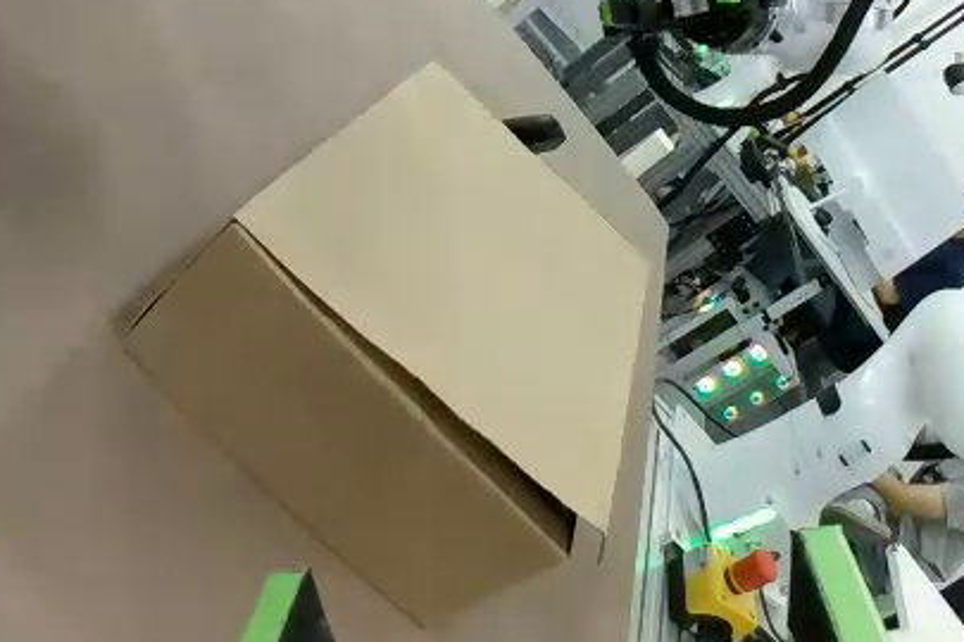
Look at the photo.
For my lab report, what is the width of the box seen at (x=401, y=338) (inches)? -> 7.3 in
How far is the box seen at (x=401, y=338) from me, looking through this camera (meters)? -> 0.310 m
